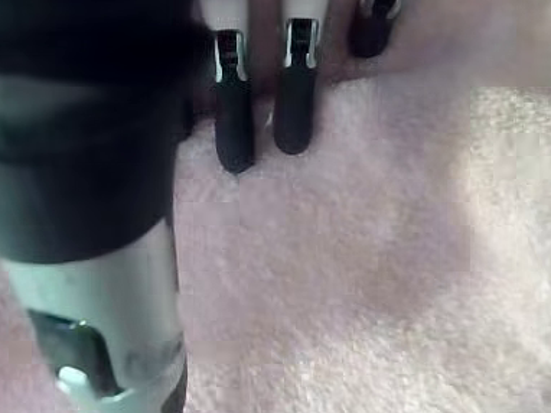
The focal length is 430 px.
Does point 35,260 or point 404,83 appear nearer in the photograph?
point 35,260

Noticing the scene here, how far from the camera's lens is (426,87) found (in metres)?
0.169

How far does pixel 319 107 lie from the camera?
0.166 meters

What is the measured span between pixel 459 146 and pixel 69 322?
14.9 cm

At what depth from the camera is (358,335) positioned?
0.157 meters

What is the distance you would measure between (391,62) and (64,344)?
0.484 feet

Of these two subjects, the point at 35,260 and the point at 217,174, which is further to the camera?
the point at 217,174

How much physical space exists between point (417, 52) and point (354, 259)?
0.082 m

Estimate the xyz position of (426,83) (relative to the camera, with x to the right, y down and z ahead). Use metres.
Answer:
(0.057, -0.047, 0.169)

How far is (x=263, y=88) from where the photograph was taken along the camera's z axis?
0.512ft

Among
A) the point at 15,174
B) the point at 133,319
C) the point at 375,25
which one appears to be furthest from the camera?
the point at 375,25

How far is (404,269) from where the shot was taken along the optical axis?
16.4 centimetres

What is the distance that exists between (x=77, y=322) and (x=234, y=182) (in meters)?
0.103

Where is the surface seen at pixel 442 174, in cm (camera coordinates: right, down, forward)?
(6.1, -1.2, 16.8)

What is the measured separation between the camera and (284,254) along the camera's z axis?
0.538 ft

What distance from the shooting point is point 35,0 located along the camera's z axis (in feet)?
0.134

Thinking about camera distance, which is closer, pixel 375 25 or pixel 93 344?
pixel 93 344

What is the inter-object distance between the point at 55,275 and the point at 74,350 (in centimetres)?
1.6

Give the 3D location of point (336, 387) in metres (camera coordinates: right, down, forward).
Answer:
(0.019, 0.059, 0.150)

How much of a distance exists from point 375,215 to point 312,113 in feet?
0.148

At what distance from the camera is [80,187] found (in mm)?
55

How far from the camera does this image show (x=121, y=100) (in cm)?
4.9

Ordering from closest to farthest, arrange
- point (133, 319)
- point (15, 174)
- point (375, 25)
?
point (15, 174), point (133, 319), point (375, 25)
